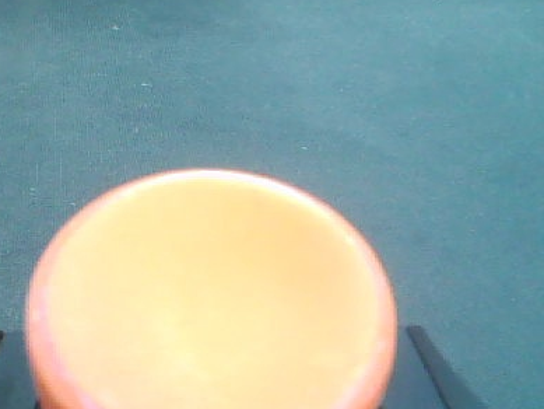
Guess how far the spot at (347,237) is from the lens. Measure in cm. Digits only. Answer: 10.0
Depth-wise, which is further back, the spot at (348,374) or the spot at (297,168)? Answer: spot at (297,168)
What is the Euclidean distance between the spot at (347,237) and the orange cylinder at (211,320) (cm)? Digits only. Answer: 2.4
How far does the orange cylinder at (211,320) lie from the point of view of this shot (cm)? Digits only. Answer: 8.9
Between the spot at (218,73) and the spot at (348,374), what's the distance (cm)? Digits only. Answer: 63.3
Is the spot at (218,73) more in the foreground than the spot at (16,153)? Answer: No.
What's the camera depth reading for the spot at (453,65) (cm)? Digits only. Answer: 75.3
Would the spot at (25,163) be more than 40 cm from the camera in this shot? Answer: Yes.
